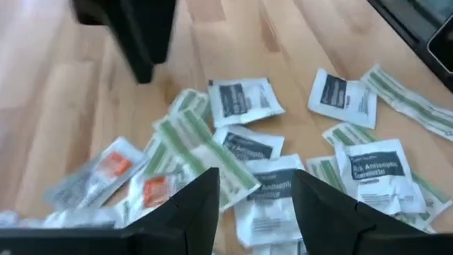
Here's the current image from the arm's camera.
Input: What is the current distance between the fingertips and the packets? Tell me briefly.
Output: Distance from the fingertips to the packets: 11.3 cm.
